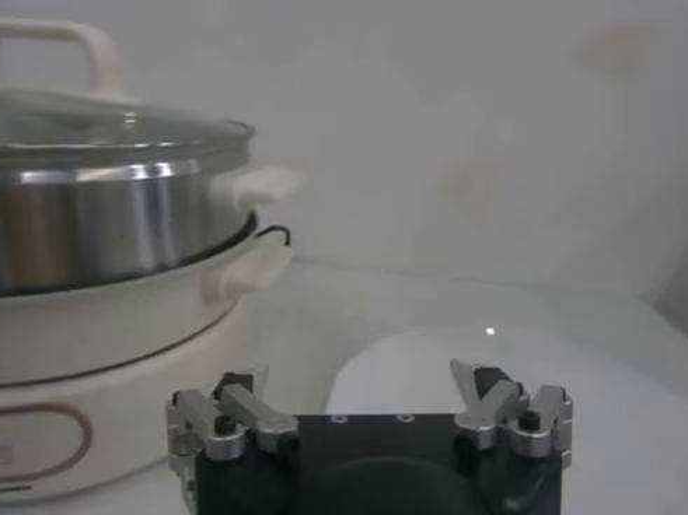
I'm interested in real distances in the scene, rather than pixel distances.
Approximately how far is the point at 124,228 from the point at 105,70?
20.1 centimetres

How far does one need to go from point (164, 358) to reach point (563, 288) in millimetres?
576

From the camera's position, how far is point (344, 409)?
359 millimetres

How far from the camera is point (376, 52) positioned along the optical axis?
1.966ft

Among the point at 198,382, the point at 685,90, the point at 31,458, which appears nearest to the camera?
the point at 31,458

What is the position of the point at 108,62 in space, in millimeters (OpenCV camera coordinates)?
(-189, -156, 370)

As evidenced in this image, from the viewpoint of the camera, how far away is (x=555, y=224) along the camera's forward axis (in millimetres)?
657

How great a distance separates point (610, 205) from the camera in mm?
641

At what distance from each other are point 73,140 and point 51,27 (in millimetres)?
171

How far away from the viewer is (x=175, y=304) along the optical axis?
11.19 inches

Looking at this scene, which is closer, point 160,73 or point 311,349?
point 311,349

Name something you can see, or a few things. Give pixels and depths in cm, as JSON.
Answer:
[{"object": "plate", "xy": [429, 357], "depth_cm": 44.7}, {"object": "steamer", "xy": [56, 210], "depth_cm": 22.3}]

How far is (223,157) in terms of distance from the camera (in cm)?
28.9

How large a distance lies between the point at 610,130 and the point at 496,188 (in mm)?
158

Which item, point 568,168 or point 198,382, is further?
point 568,168

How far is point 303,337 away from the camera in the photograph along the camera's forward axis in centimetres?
49.1

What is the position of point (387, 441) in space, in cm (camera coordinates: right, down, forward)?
(1.4, 5.9, 14.9)

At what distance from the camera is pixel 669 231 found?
2.119 ft
